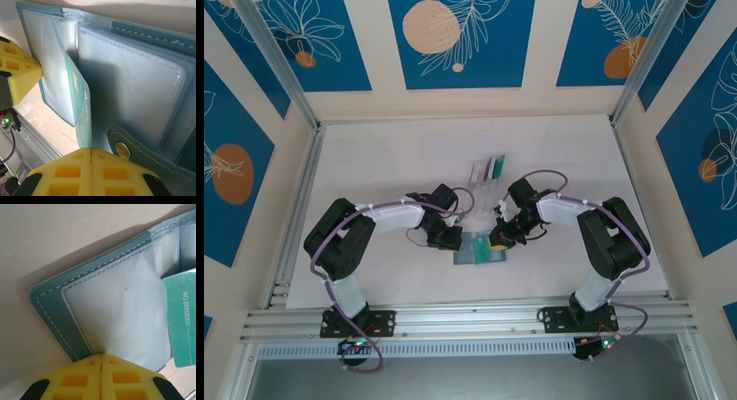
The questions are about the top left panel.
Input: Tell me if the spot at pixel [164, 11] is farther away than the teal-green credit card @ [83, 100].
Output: No.
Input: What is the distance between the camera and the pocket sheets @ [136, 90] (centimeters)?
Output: Depth: 7.1 cm.
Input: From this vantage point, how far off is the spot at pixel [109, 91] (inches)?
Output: I'd estimate 3.3 in.
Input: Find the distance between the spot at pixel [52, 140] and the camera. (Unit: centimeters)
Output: About 25.0 cm.
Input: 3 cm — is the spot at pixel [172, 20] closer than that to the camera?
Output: No.
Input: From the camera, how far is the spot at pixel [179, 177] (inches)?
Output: The depth is 2.5 in.
